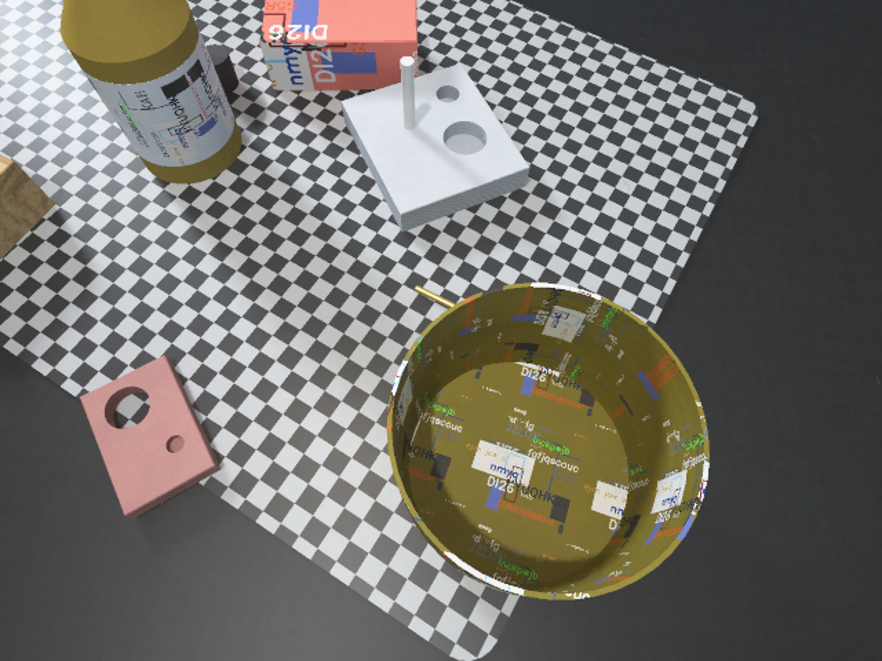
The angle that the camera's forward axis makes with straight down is 25°.
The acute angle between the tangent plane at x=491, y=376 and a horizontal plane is 0°.
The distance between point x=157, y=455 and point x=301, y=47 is 24.0cm.
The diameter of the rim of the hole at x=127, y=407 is 2.1cm.
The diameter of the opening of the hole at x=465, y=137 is 2.5cm.
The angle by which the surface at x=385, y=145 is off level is 0°.
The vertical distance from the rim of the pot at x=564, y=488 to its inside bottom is 7.0cm.
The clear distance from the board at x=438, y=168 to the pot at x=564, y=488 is 8.9cm.
